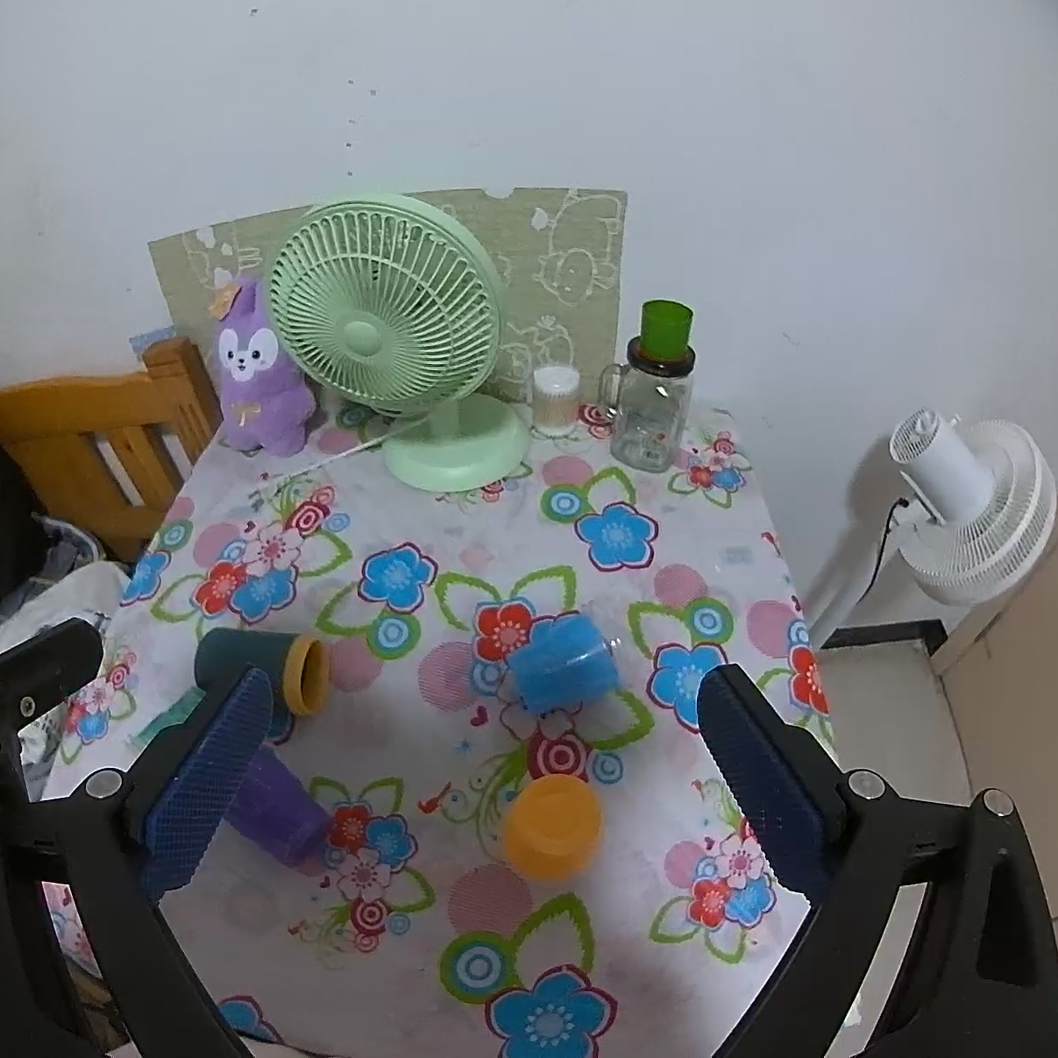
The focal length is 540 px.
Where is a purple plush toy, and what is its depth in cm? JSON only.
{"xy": [266, 399], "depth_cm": 61.1}
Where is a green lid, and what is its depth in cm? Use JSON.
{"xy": [664, 320], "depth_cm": 48.2}
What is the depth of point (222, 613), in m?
0.497
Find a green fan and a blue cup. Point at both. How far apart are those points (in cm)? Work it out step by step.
Green fan: at (382, 292), depth ~ 38.6 cm
Blue cup: at (563, 668), depth ~ 38.0 cm
Difference in the image plane ~ 31.4 cm
Depth difference = 38.6 - 38.0 = 0.6 cm
Straight-line distance = sqrt(difference in the image plane**2 + depth difference**2) = sqrt(31.4**2 + 0.6**2) = 31.4 cm
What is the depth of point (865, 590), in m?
0.712
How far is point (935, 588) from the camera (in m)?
0.558
